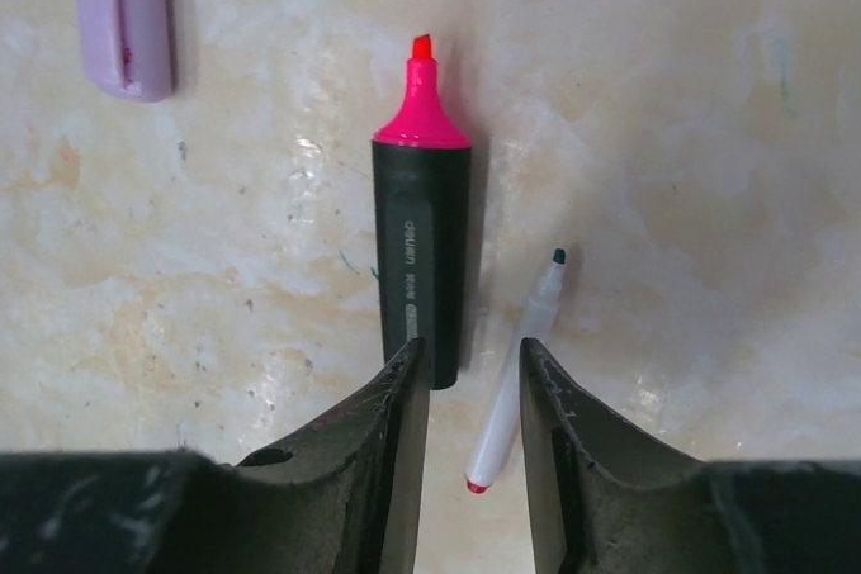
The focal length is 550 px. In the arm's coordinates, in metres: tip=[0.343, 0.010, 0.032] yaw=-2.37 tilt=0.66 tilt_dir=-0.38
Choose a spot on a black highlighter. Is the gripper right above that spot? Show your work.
Black highlighter: at (421, 256)
Going straight down, the gripper lands at: (495, 324)
Gap right in the picture ≈ -0.017 m
Gap up in the picture ≈ 0.024 m
Picture right, in the arm's axes = (cos(yaw), sin(yaw)) = (cos(-2.37), sin(-2.37)) = (-0.717, -0.697)
Picture up, in the arm's axes = (-sin(yaw), cos(yaw)) = (0.697, -0.717)
Move = gap right × picture right + gap up × picture up = -0.017 × (-0.717, -0.697) + 0.024 × (0.697, -0.717) = (0.029, -0.005) m
Goal = tip + move = (0.343, 0.010) + (0.029, -0.005) = (0.372, 0.005) m
Distance to move = √(0.029² + (-0.005)²) = 0.029 m
Lined up (within 0.02 m)? 0.029 ≥ 0.02, so no
